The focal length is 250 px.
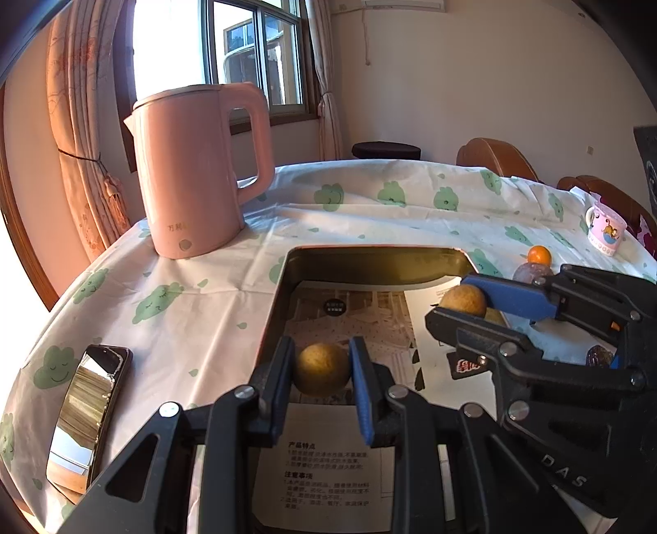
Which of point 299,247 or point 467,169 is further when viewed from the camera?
point 467,169

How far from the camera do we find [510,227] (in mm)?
317

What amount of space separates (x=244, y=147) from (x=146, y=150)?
1.256 metres

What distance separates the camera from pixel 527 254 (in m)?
0.251

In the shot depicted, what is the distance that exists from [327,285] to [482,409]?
170 mm

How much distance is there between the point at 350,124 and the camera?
2.169m

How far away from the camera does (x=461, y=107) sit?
5.412 feet

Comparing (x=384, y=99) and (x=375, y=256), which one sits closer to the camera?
(x=375, y=256)

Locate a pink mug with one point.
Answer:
(606, 230)

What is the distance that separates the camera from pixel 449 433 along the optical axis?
2.43 inches

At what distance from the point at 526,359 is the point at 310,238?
0.264 m

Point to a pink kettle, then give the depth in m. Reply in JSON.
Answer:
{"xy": [197, 173], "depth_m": 0.249}

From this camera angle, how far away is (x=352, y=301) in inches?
8.28

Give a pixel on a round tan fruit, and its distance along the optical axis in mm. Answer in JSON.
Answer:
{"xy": [322, 370], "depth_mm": 98}

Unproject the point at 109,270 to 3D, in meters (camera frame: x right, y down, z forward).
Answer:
(-0.271, -0.014, 0.236)

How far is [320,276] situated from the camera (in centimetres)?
21.9

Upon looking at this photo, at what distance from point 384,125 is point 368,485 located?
2.622 metres

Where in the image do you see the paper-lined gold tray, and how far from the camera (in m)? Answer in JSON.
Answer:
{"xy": [370, 257], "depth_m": 0.202}

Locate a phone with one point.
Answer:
[88, 415]

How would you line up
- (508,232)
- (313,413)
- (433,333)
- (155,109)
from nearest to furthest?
(433,333) → (313,413) → (155,109) → (508,232)

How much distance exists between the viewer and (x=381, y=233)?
0.295 m

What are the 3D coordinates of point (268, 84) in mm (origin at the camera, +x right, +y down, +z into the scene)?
(-370, -1369, 1329)
